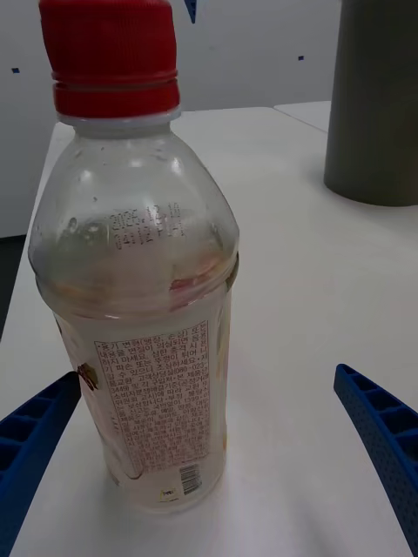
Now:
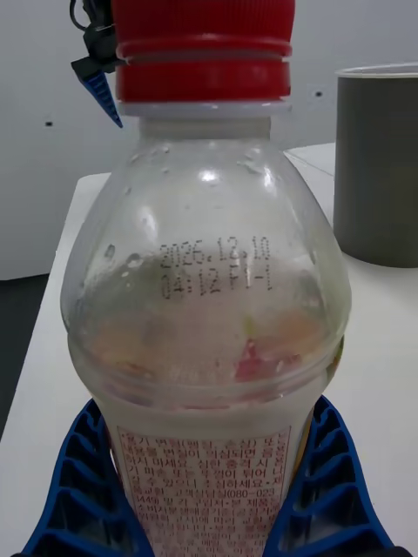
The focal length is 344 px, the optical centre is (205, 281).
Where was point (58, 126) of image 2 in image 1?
[26, 74]
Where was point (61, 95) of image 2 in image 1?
[29, 38]
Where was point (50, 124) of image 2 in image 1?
[16, 70]
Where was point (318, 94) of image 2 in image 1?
[300, 58]
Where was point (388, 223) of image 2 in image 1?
[382, 159]
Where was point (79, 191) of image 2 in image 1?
[56, 135]
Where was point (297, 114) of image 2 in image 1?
[278, 78]
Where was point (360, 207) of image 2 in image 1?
[355, 143]
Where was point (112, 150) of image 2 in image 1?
hidden
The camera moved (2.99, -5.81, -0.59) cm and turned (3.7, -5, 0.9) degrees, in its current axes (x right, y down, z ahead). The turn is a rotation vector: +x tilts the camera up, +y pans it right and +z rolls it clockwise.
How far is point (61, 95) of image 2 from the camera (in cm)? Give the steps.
In image 1: (29, 38)
Lens distortion: too large to triangulate
Estimated depth ≈ 143.7 cm
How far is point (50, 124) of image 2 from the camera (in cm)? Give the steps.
In image 1: (16, 70)
Lens distortion: small
With the camera's turn undone = (16, 70) rotated by (-3.7, 5, -0.9) degrees = (56, 110)
Parallax in y = 110 − 124 = -14 px
Pixels from centre = 110 − 281 = -171 px
Depth = (focal length × move down − pixels from centre × move ahead) / parallax = (344 × (-5.81) − (-171) × (-0.59)) / (-14) = (-1998.64 − 100.89) / (-14) = -2099.53 / (-14) = 150.0 cm
